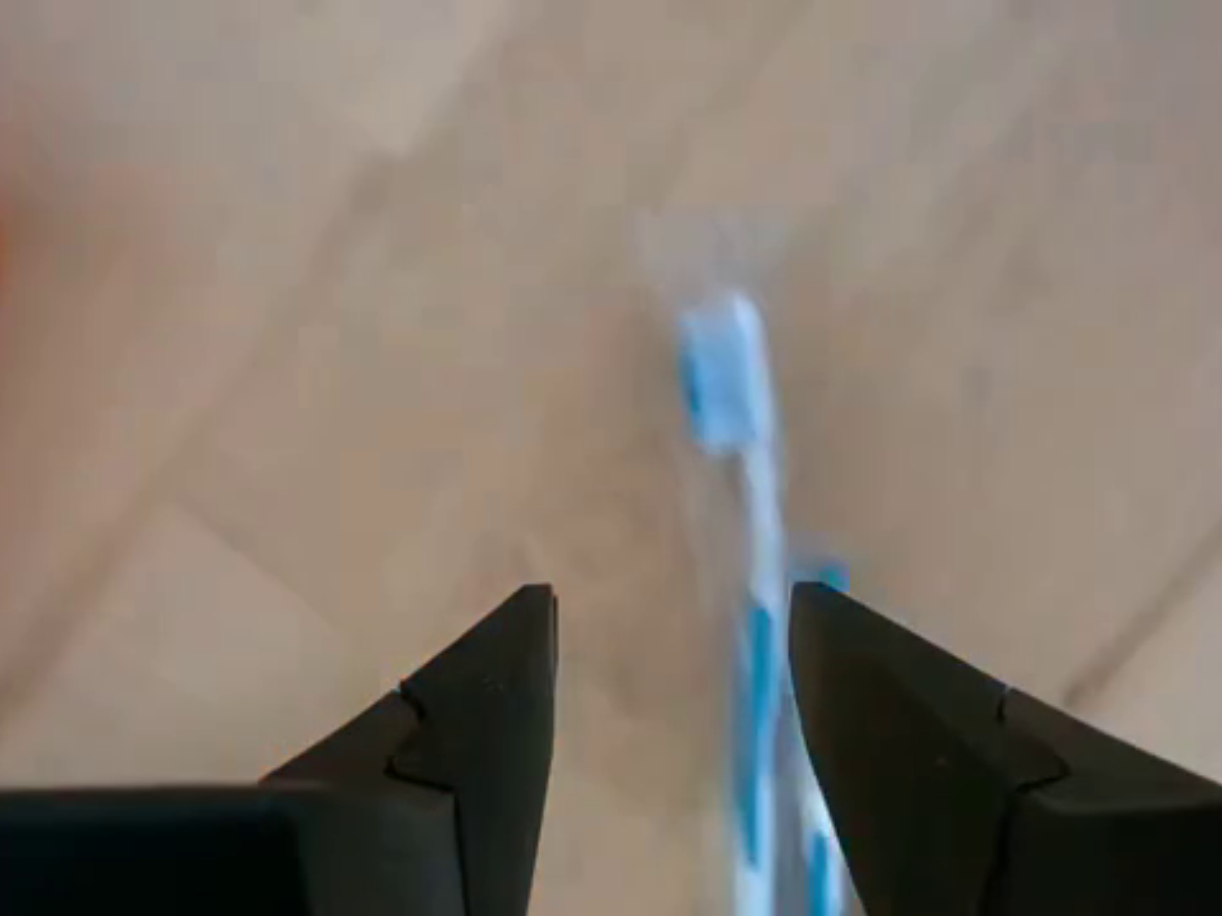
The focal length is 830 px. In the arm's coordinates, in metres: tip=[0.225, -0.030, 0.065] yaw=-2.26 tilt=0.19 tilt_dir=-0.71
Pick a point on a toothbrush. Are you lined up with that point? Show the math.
Toothbrush: at (728, 406)
Where the gripper would land: (636, 498)
Gap right in the image ≈ 0.020 m
Gap up in the image ≈ 0.022 m
Image right, in the arm's axes = (cos(yaw), sin(yaw)) = (cos(-2.26), sin(-2.26)) = (-0.636, -0.772)
Image up, in the arm's axes = (-sin(yaw), cos(yaw)) = (0.772, -0.636)
Move = gap right × image right + gap up × image up = 0.020 × (-0.636, -0.772) + 0.022 × (0.772, -0.636) = (0.004, -0.029) m
Target = tip + move = (0.225, -0.030) + (0.004, -0.029) = (0.229, -0.059) m
Length of the move = √(0.004² + (-0.029)²) = 0.029 m
Lined up (within 0.02 m)? 0.029 ≥ 0.02, so no
